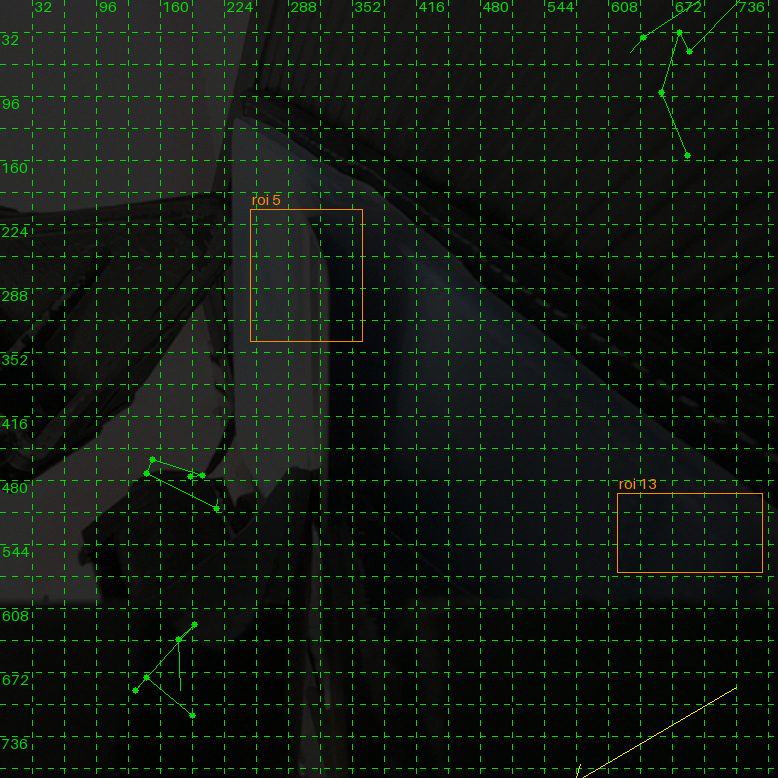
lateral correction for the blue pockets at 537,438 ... right
